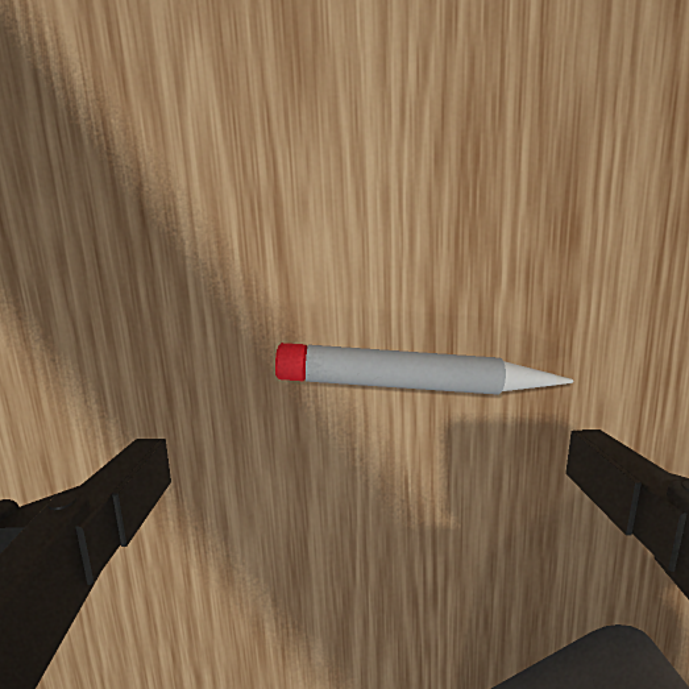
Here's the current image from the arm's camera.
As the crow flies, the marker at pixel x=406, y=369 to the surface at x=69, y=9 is 16 centimetres.
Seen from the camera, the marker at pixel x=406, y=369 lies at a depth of 15 centimetres.
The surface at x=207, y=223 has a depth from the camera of 15 centimetres.
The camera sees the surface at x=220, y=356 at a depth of 16 centimetres.
